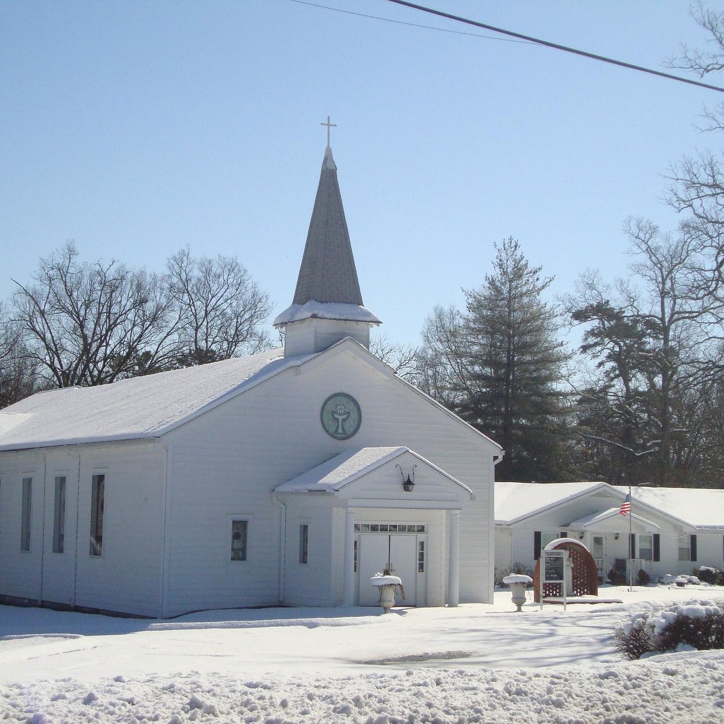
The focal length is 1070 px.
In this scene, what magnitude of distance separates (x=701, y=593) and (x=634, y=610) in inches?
535

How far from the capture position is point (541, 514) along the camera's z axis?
135 feet

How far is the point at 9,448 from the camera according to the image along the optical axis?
33438mm

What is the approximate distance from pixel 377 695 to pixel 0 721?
13.2ft

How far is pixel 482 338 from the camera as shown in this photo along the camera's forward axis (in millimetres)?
59219

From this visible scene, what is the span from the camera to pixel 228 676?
13.4 meters

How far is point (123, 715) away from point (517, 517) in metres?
30.3

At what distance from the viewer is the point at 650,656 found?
15.5 meters

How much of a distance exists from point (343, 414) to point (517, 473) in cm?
2899

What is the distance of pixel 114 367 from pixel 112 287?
533 cm

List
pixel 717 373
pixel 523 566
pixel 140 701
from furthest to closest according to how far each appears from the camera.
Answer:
pixel 523 566
pixel 717 373
pixel 140 701

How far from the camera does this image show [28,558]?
3222 centimetres

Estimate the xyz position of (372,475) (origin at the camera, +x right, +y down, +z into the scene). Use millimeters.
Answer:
(259, 2794, 26234)

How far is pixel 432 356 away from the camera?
6881cm

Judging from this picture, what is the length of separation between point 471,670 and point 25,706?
5.58 metres

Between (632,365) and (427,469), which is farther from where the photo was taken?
(632,365)

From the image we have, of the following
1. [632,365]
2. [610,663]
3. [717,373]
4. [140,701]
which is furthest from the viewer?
[632,365]

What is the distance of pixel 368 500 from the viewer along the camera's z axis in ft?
85.9

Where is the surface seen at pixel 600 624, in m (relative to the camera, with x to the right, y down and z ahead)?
(5.04, 5.56, 22.59)

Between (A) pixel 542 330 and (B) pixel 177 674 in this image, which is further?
(A) pixel 542 330

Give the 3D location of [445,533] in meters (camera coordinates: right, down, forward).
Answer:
(2.21, 4.54, 28.23)

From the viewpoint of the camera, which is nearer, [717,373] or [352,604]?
[352,604]

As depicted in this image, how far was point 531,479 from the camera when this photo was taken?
185ft
